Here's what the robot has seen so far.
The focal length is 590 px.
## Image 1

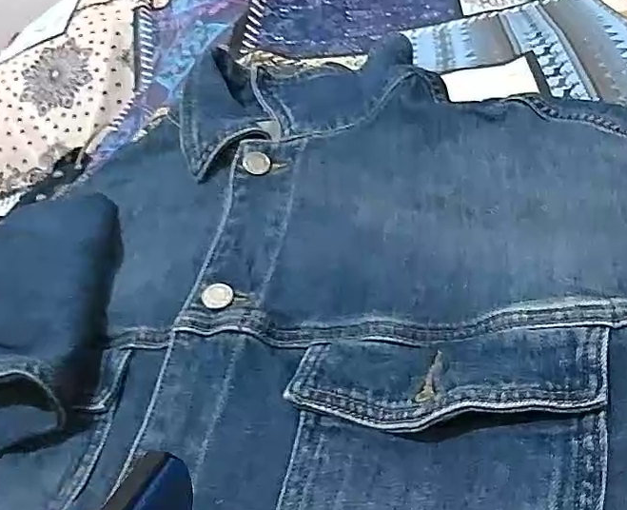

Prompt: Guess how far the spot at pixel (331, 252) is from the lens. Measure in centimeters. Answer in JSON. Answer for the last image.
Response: {"result_cm": 30.1}

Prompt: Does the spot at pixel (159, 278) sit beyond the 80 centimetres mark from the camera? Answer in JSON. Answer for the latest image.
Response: {"result": false}

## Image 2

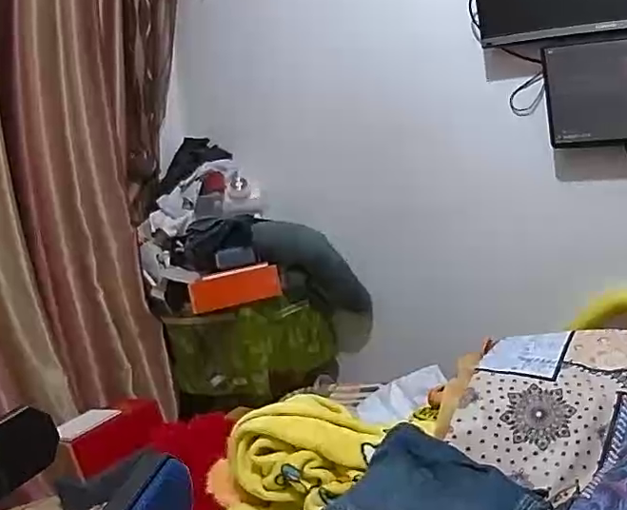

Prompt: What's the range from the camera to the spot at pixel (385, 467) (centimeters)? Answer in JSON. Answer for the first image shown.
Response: {"result_cm": 20.6}

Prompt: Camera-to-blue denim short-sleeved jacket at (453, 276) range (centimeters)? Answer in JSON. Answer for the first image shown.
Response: {"result_cm": 26.1}

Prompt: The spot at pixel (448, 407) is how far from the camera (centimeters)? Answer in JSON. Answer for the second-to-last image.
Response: {"result_cm": 20.7}

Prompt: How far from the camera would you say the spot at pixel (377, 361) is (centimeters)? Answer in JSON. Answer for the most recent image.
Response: {"result_cm": 204.2}

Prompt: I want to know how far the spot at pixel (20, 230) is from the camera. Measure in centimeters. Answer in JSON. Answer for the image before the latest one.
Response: {"result_cm": 37.6}

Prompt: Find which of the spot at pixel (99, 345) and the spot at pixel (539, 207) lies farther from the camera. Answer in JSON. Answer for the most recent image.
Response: {"result": "spot at pixel (99, 345)"}

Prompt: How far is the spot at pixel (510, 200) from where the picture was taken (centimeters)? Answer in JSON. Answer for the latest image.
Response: {"result_cm": 165.6}

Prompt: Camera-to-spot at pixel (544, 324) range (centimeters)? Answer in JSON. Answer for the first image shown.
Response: {"result_cm": 22.2}

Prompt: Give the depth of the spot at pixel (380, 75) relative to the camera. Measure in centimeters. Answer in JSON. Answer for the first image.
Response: {"result_cm": 37.5}

